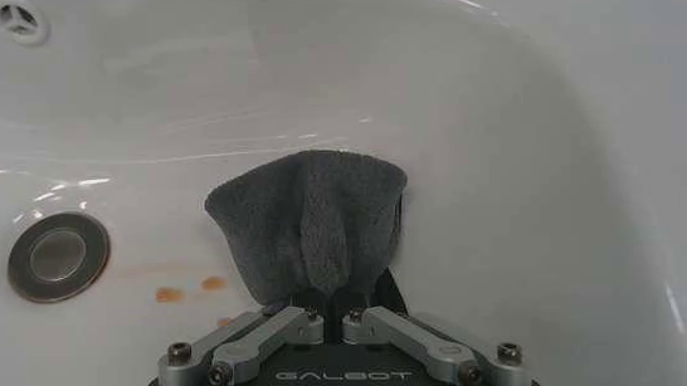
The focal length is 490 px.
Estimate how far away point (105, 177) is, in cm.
31.0
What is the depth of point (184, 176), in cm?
29.7
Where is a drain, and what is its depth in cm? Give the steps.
Position in the image: (58, 257)
Opposite edges: (10, 281), (106, 233)
Apparent span = sqrt((106 - 10)^2 + (281 - 233)^2) = 107 px
Physical span: about 6.2 cm
Depth = focal length * physical span / apparent span = 490 * 6.2 / 107 = 28.4 cm
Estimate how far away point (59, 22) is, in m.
0.26
